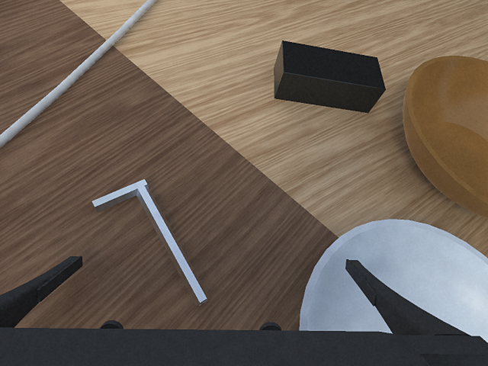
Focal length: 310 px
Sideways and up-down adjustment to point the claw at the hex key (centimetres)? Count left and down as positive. (+2.4, -0.8)
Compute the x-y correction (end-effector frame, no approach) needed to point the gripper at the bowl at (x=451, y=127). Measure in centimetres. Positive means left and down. (-15.2, -5.5)
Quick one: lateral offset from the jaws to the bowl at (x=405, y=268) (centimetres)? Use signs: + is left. -8.9
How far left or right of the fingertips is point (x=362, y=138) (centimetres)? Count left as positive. -8.8
